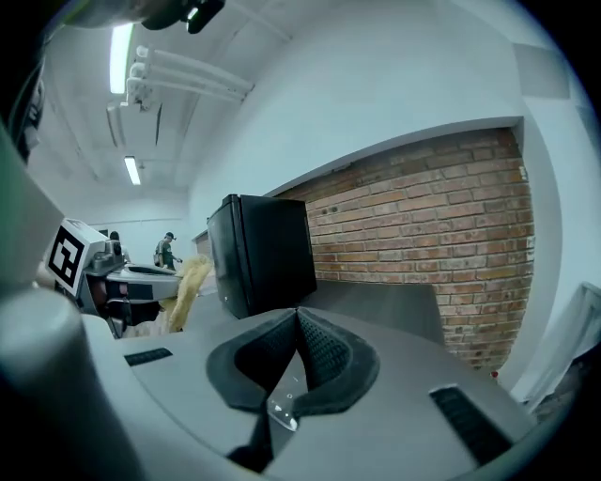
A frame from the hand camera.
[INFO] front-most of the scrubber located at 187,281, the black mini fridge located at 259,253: the scrubber
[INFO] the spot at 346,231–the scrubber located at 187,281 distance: 30.8 inches
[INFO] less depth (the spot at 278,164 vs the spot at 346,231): the spot at 346,231
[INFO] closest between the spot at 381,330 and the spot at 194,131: the spot at 381,330
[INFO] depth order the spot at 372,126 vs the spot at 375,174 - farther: the spot at 375,174
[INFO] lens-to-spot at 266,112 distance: 38.0 inches
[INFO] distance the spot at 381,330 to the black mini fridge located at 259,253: 18.7 inches
